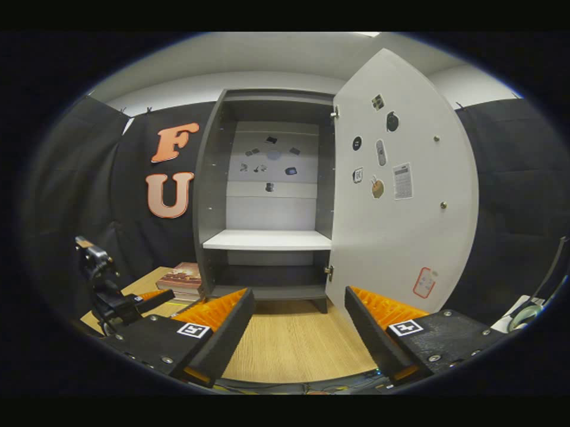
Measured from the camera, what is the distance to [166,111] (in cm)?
83.4

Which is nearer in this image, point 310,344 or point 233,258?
point 310,344

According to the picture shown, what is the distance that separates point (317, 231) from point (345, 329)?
0.46 m

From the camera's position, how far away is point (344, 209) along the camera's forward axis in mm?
444

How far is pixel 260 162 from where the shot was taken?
783 mm

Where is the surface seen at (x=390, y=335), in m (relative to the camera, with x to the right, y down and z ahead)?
(0.050, 0.067, 0.062)

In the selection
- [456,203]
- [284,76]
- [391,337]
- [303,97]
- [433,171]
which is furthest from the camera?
[284,76]

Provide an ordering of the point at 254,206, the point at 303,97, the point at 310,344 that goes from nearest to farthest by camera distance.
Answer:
the point at 310,344 → the point at 303,97 → the point at 254,206

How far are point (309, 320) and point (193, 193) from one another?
1.970 feet

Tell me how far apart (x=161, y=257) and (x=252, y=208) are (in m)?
0.71

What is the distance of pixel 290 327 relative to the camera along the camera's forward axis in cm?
52.8

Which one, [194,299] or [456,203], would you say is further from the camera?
[194,299]

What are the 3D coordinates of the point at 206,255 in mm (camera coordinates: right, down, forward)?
(-244, 146, 531)

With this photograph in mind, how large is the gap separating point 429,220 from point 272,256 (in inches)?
30.21

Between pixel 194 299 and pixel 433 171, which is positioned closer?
pixel 433 171

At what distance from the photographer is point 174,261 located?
0.95m

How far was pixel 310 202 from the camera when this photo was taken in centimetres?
81.0

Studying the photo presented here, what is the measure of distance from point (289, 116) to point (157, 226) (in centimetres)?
95.5

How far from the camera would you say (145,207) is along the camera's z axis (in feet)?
2.91

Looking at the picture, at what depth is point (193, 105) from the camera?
871mm

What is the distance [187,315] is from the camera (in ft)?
0.29

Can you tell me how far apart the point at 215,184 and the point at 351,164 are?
436 mm

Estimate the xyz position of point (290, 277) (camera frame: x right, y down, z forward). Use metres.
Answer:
(0.021, 0.305, 0.746)
